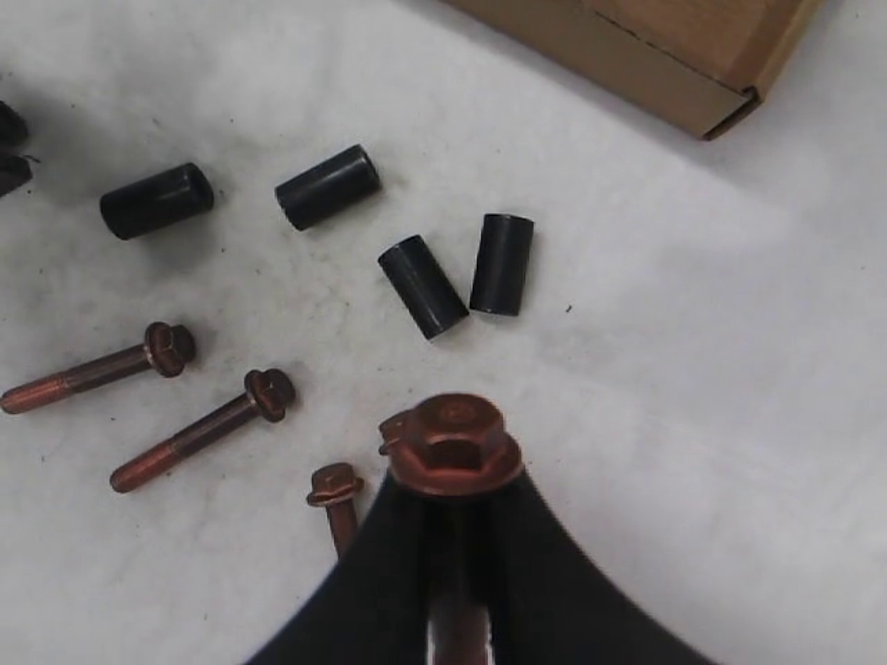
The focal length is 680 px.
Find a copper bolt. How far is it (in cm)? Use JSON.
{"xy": [269, 394], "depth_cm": 23.5}
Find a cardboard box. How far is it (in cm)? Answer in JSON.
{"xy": [602, 38], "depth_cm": 20.3}
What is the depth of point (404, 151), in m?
0.24
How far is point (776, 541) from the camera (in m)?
0.24
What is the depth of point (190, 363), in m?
0.25
